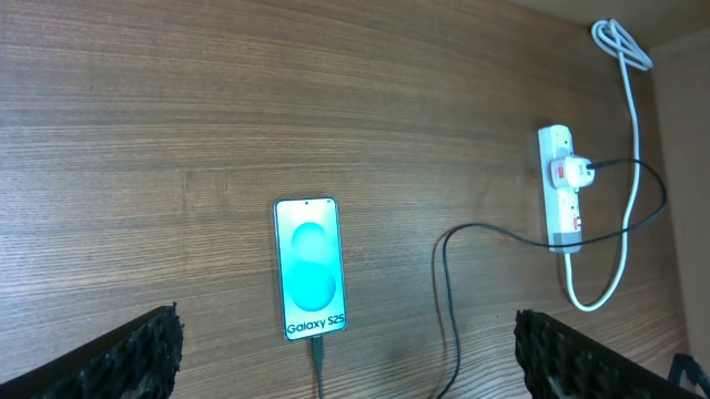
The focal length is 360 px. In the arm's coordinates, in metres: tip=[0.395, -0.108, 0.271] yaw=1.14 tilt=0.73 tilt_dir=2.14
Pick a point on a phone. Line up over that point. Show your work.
Phone: pixel (308, 253)
Where the gripper would land: (224, 270)
Offset right in the picture ≈ 0.084 m
Offset up in the picture ≈ 0.019 m
Picture right, in the arm's axes = (cos(yaw), sin(yaw)) = (cos(1.14), sin(1.14)) = (0.418, 0.909)
Picture up, in the arm's axes = (-sin(yaw), cos(yaw)) = (-0.909, 0.418)
Move = offset right × picture right + offset up × picture up = 0.084 × (0.418, 0.909) + 0.019 × (-0.909, 0.418) = (0.018, 0.084) m
Goal = tip + move = (0.395, -0.108) + (0.018, 0.084) = (0.413, -0.024) m
Distance to move = √(0.018² + 0.084²) = 0.086 m
Already lined up (within 0.02 m)? 0.086 ≥ 0.02, so no
